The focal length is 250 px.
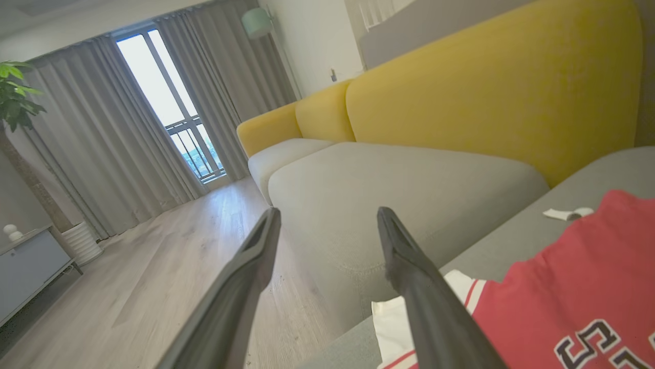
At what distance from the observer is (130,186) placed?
295.8 centimetres

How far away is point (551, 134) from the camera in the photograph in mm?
567

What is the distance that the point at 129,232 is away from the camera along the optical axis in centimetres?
282.5

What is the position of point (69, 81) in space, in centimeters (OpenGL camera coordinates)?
(-278.7, 122.7, -252.9)

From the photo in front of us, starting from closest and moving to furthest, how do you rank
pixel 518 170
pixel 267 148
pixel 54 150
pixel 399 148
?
pixel 518 170 → pixel 399 148 → pixel 267 148 → pixel 54 150

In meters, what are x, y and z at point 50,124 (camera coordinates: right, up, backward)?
(-3.001, 0.765, -2.531)

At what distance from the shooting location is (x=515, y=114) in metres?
0.619

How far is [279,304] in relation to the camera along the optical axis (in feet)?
3.107

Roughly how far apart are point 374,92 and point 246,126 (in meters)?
1.687

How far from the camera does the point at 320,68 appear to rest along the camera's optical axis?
7.484 ft

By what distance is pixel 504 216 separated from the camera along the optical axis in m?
0.514

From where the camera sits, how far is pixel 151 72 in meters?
2.908

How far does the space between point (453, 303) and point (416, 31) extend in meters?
1.428

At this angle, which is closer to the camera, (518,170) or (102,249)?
(518,170)

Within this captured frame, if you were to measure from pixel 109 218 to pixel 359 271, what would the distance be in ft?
11.896

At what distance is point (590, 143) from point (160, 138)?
3.588 meters

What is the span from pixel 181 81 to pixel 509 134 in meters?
3.383

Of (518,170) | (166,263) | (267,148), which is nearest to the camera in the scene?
(518,170)

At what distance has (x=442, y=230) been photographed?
0.488 m

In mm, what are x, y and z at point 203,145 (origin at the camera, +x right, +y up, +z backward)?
(-1638, 658, -3278)

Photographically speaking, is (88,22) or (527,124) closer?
(527,124)

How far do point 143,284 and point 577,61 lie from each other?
2.097m

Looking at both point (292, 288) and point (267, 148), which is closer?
point (292, 288)
